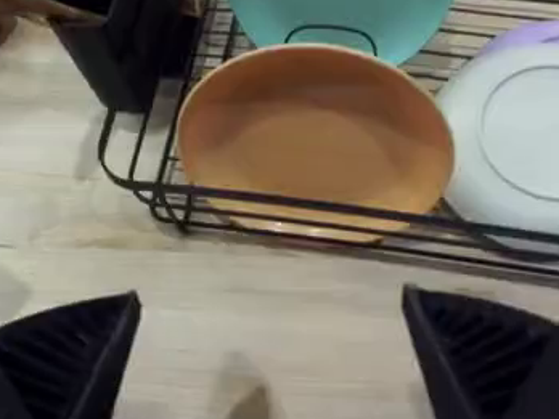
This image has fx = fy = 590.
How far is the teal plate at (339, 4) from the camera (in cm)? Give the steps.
Actual size ≈ 17.0 cm
Opposite edges: (233, 16), (447, 16)
Apparent size = 447 − 233 = 214 px
Depth = focal length × actual size / apparent size = 590 × 17.0 / 214 = 46.9 cm
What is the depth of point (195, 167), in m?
0.404
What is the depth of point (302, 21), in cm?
49.3
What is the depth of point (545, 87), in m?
0.439
